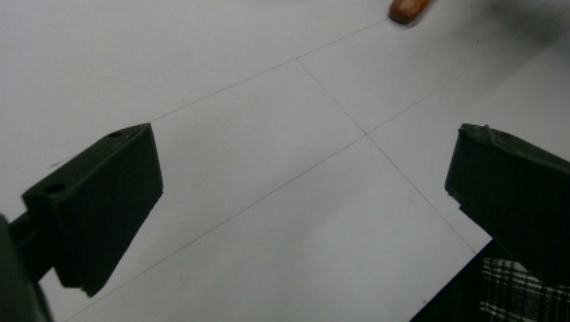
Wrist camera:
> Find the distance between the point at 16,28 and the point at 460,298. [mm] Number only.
385
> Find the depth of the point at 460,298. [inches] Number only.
6.9
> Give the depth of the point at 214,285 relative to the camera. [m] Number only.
0.164
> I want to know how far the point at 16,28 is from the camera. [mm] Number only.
239
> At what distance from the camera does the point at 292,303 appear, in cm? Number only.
16.4
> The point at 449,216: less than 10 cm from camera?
no
